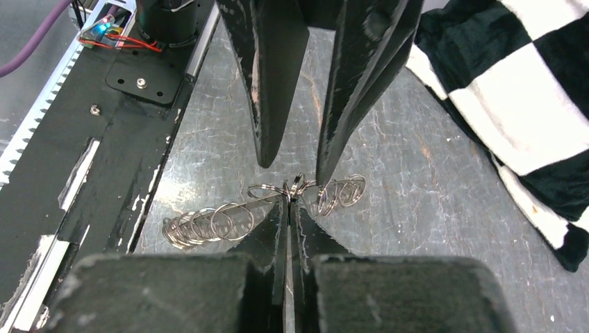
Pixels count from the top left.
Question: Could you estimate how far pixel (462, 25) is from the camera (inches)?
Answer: Maybe 18.3 in.

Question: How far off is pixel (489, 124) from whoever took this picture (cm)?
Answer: Roughly 44.7 cm from the viewpoint.

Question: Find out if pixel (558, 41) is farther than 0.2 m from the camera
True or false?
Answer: true

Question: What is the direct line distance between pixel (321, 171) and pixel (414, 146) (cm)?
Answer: About 34.1 cm, straight-line.

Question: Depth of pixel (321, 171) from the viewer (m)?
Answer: Its depth is about 0.139 m.

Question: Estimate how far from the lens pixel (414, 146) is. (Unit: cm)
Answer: Depth: 43.7 cm.

